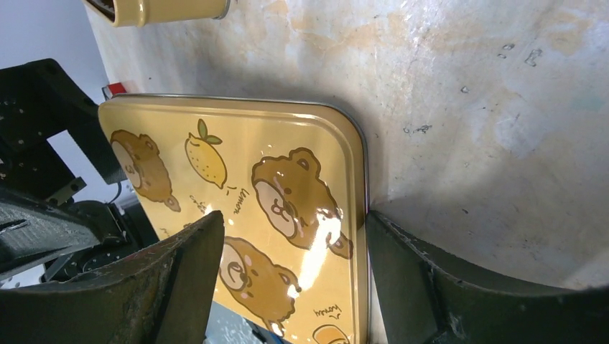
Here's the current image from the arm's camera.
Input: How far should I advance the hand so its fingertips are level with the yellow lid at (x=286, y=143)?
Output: Roughly 1.8 cm ahead of the tips.
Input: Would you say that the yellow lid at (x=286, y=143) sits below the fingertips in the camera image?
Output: No.
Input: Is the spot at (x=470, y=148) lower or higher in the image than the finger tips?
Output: The spot at (x=470, y=148) is higher in the image.
